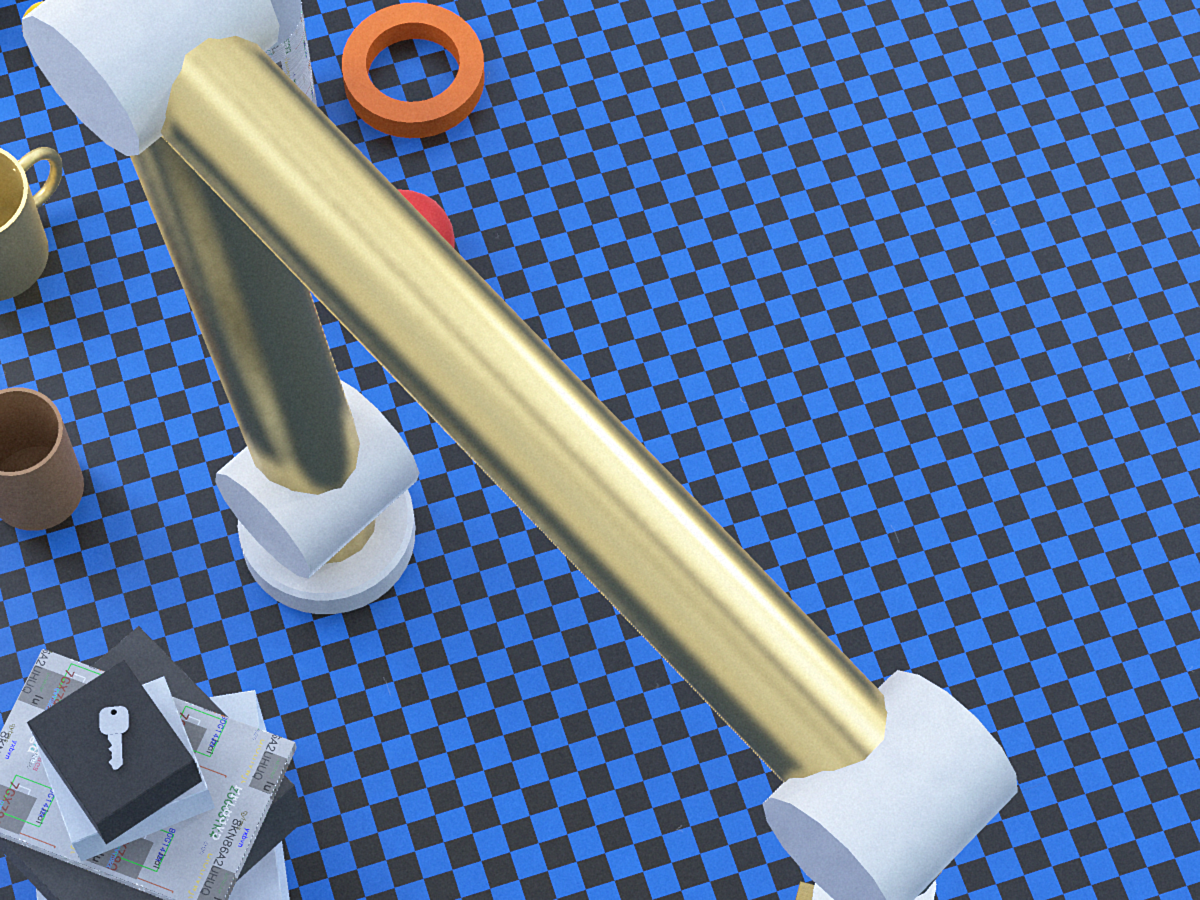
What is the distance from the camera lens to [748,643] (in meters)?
1.604

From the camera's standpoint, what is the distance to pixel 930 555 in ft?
7.058

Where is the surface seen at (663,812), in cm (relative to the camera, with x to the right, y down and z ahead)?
(4.6, 26.2, 206.3)

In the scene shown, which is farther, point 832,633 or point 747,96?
point 747,96

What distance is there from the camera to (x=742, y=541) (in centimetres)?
215.5

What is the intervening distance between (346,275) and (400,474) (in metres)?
0.452

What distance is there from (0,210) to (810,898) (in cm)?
90.3

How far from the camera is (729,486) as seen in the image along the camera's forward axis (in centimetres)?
217.5

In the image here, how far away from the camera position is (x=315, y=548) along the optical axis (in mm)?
2017

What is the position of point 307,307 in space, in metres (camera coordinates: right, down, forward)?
(-0.191, -0.093, 1.867)

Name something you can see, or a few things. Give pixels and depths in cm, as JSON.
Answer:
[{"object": "mug", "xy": [23, 220], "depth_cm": 217.5}]

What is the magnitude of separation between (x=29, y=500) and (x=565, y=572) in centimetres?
40.0

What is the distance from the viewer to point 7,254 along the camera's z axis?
2186 millimetres

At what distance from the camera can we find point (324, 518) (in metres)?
2.013

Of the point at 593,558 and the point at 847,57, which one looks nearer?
the point at 593,558

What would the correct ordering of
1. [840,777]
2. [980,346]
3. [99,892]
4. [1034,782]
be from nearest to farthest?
[840,777] → [99,892] → [1034,782] → [980,346]

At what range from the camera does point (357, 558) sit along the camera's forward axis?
210.9 cm

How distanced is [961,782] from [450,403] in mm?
357
